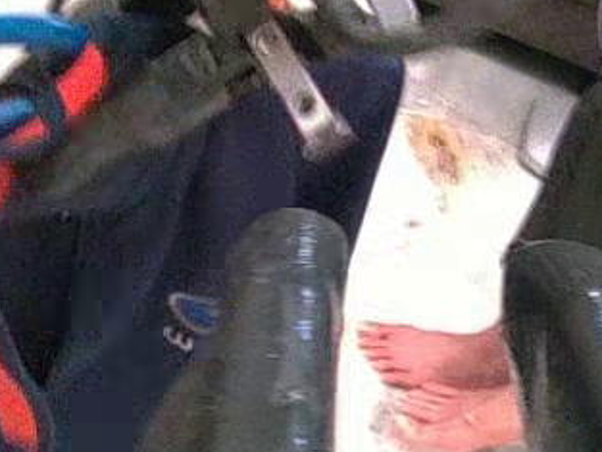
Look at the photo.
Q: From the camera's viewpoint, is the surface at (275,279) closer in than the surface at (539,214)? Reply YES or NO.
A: YES.
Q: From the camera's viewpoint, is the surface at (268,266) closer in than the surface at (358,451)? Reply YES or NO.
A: YES.
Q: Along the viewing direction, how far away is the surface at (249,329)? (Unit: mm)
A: 71 millimetres.
